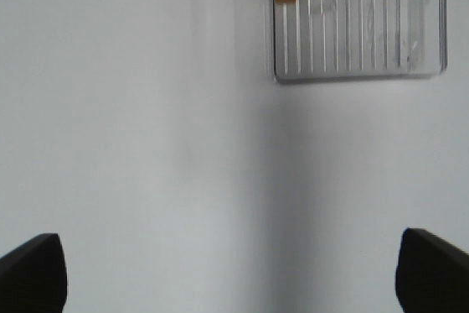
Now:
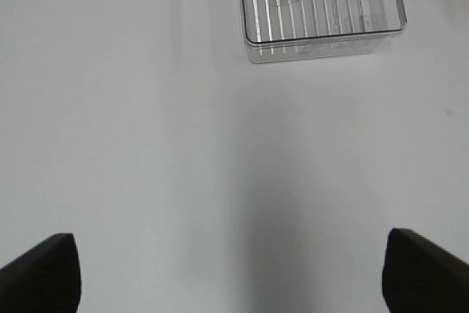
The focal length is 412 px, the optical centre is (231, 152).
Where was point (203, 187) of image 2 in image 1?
[220, 213]
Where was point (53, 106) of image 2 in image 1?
[69, 122]
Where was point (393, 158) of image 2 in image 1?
[407, 192]
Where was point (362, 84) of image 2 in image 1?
[388, 113]
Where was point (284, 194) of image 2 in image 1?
[298, 223]
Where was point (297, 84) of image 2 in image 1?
[321, 109]
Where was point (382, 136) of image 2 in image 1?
[400, 169]
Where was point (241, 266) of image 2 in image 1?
[253, 287]
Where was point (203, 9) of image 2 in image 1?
[226, 17]
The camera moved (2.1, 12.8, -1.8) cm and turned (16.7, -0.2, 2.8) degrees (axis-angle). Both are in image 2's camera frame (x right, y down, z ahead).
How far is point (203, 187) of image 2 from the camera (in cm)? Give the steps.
Match in image 1: (220, 213)
Lens distortion: small
Corrected for the turn = (220, 213) rotated by (-16.7, 0.2, -2.8) degrees = (227, 346)
Disparity in y = 346 − 187 = 159 px
Pixels from centre = 346 − 152 = 194 px
Depth = (focal length × move down − pixels from centre × move ahead) / disparity = (412 × 12.8 − 194 × (-1.8)) / 159 = (5273.6 − (-349.2)) / 159 = 5622.8 / 159 = 35.4 cm
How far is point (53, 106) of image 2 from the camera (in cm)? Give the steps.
Match in image 1: (69, 122)
Lens distortion: small
Corrected for the turn = (69, 122) rotated by (-16.7, 0.2, -2.8) degrees = (68, 252)
Disparity in y = 252 − 106 = 146 px
Pixels from centre = 252 − 152 = 100 px
Depth = (focal length × move down − pixels from centre × move ahead) / disparity = (412 × 12.8 − 100 × (-1.8)) / 146 = (5273.6 − (-180)) / 146 = 5453.6 / 146 = 37.4 cm
